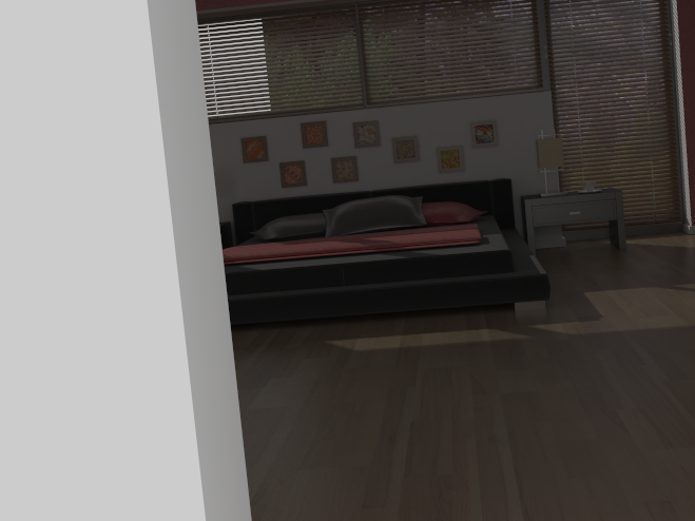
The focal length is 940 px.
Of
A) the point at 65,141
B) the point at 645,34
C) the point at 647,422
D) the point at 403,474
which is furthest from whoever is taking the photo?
the point at 645,34

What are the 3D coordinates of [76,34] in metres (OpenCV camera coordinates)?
(-0.29, -0.24, 1.00)

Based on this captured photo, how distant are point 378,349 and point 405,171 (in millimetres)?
3155

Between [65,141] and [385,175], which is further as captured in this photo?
[385,175]

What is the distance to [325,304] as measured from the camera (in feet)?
16.2

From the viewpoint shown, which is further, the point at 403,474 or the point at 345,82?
the point at 345,82

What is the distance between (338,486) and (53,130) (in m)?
1.84

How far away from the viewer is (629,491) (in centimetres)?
241

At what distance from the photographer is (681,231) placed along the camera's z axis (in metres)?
7.39

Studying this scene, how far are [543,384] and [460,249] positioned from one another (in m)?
1.78

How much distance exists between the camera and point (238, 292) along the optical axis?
516 cm

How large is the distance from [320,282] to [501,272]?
3.21 feet

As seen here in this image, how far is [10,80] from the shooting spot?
3.34 feet

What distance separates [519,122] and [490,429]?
4476 millimetres

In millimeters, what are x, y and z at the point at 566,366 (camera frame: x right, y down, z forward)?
(866, 417, 3689)

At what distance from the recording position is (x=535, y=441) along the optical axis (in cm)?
287

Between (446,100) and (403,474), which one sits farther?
(446,100)

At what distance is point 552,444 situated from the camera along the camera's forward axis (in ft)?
9.26

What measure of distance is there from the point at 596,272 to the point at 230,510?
4.98 meters

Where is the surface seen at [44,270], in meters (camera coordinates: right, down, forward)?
(-0.33, 0.01, 1.04)

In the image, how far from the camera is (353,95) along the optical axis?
749 centimetres

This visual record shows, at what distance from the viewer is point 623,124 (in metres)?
7.31

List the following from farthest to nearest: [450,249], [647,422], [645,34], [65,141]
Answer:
1. [645,34]
2. [450,249]
3. [647,422]
4. [65,141]
